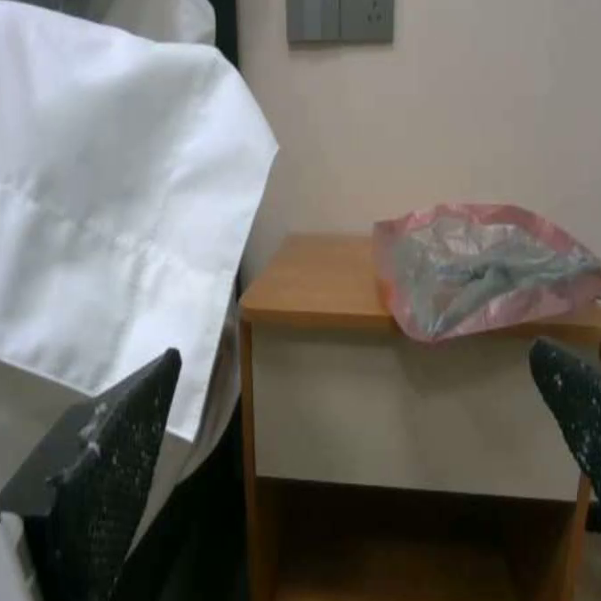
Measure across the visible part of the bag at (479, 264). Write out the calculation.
Physical span ≈ 23.5 cm
Endpoints: (382, 283), (584, 245)
Span in pixels = √((584 - 382)² + (283 - 245)²) = 206 px
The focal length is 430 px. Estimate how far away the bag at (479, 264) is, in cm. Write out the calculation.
Depth = focal length × physical span / span in pixels = 430 × 23.5 / 206 = 49.1 cm
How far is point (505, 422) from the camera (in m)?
0.486
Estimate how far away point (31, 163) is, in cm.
17.2
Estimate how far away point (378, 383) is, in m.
0.488
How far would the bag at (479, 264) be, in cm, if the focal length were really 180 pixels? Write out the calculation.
Depth = focal length × physical span / span in pixels = 180 × 23.5 / 206 = 20.5 cm
